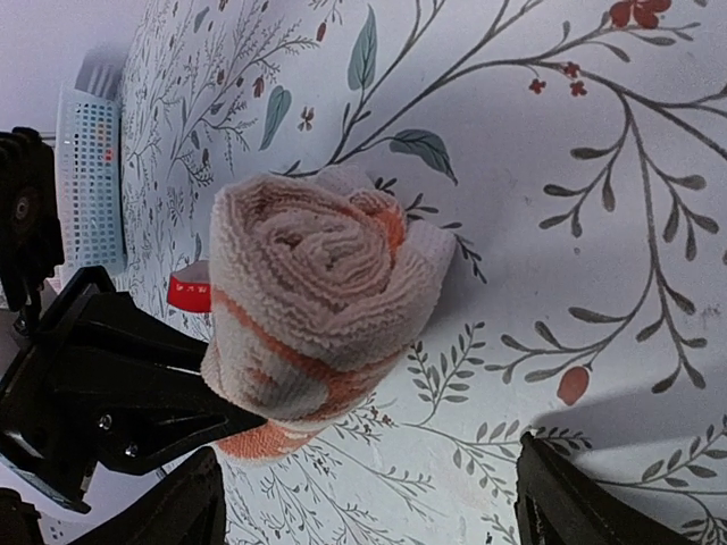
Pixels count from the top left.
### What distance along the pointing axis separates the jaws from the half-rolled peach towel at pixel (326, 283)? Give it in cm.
1.3

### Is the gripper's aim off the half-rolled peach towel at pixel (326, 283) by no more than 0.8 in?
No.

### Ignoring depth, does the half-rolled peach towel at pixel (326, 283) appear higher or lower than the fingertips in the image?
Higher.

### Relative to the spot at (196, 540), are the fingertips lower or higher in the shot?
Higher.

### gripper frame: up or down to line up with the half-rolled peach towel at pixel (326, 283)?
up

